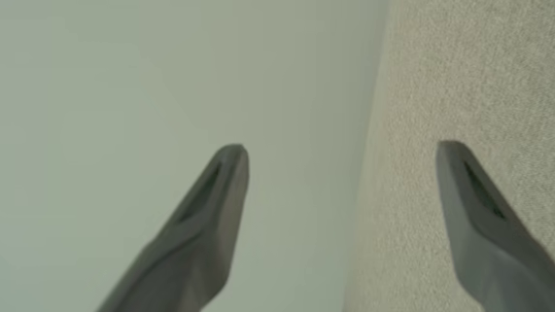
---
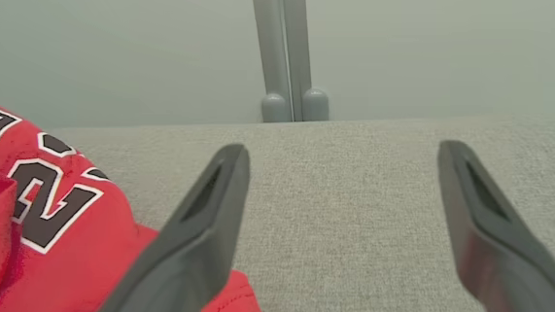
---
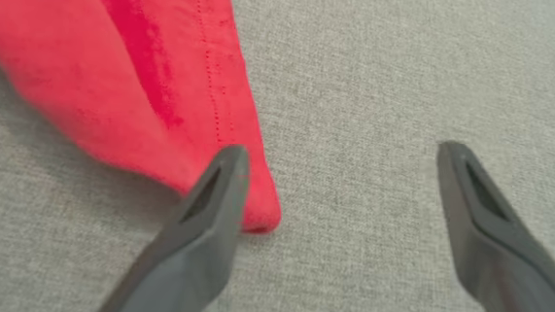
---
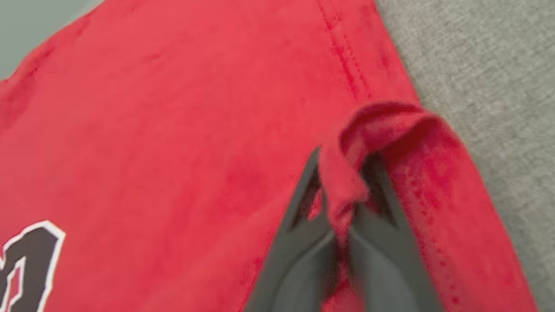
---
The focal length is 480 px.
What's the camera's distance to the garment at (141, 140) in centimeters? 17.9 centimeters
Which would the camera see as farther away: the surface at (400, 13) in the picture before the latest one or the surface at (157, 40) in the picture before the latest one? the surface at (400, 13) in the picture before the latest one
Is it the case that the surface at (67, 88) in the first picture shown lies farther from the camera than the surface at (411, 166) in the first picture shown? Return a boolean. true
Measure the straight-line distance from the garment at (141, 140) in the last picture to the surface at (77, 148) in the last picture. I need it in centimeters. 4.4 centimeters
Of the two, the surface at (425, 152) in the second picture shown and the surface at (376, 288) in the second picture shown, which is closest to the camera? the surface at (376, 288) in the second picture shown
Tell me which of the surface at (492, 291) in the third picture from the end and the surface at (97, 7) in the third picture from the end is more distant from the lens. the surface at (97, 7) in the third picture from the end
